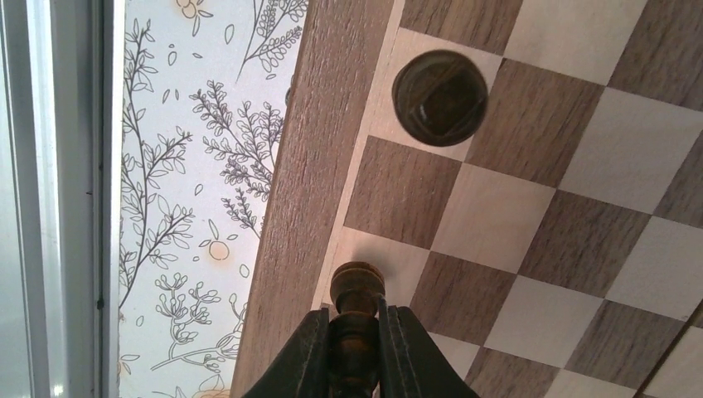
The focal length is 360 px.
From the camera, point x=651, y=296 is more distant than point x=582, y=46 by 21mm.
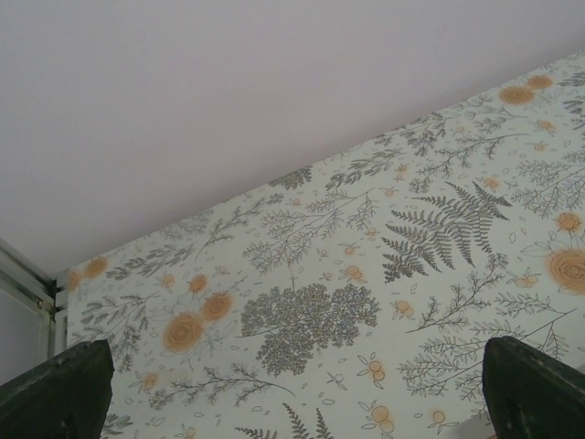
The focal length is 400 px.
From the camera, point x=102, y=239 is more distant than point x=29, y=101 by 125mm.
